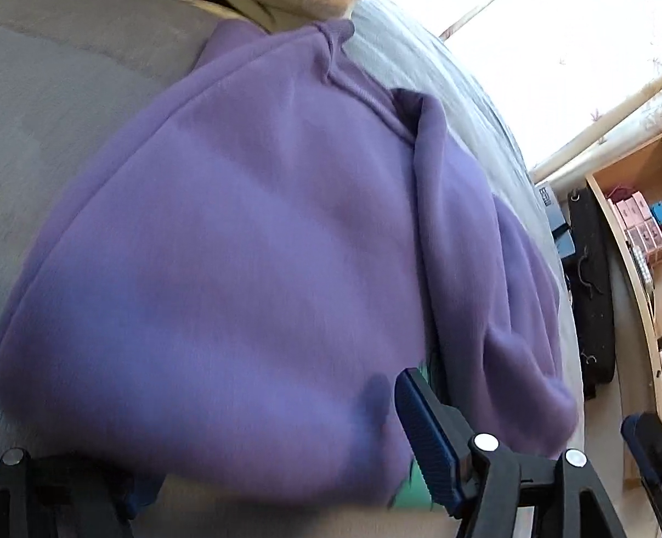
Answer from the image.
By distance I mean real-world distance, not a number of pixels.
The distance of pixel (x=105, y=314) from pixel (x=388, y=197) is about 12cm.
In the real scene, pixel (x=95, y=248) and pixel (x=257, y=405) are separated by 5cm, point to point.
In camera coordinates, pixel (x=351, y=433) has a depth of 9cm.
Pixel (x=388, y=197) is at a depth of 15cm.
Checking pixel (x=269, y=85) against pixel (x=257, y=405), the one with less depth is pixel (x=257, y=405).
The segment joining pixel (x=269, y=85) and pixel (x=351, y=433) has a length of 13cm.
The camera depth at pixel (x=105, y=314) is 6cm.
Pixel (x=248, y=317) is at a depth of 9cm.
